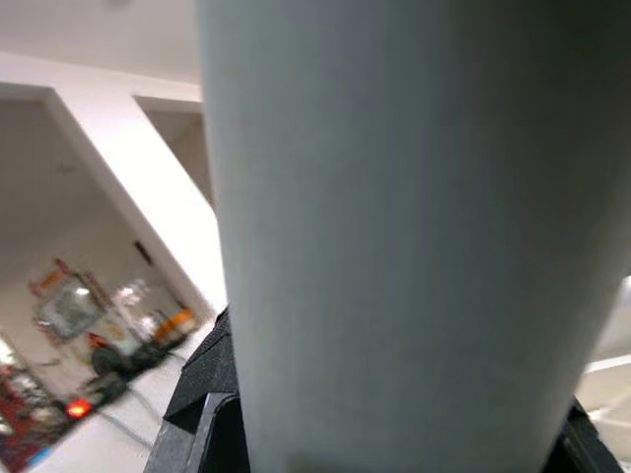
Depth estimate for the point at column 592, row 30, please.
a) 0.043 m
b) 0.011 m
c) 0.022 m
a
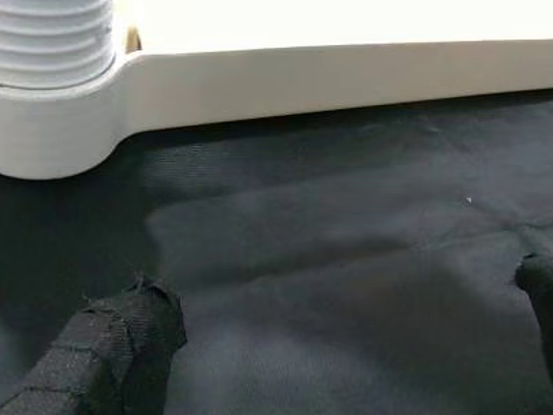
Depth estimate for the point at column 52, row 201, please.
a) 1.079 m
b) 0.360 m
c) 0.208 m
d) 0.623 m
c
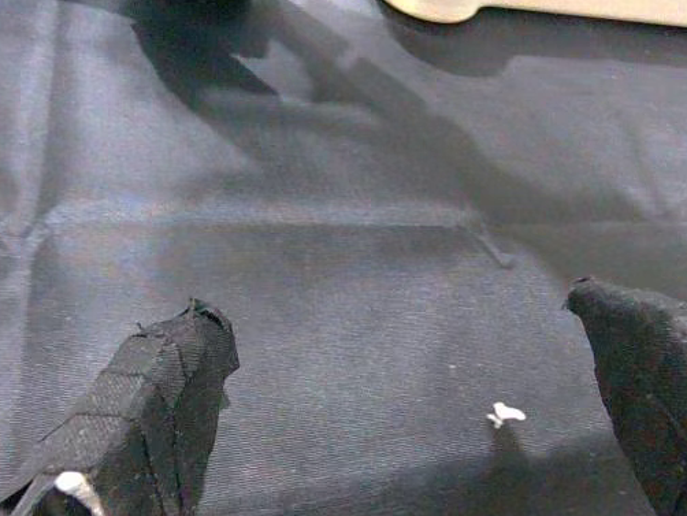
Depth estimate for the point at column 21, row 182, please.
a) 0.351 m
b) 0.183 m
b
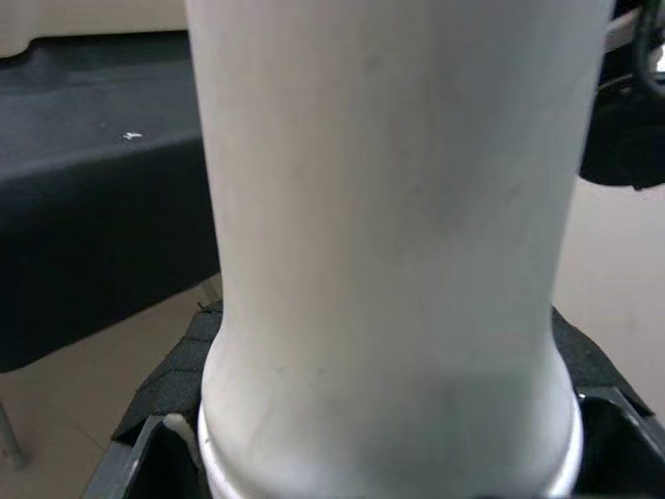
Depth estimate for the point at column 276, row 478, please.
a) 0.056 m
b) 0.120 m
a
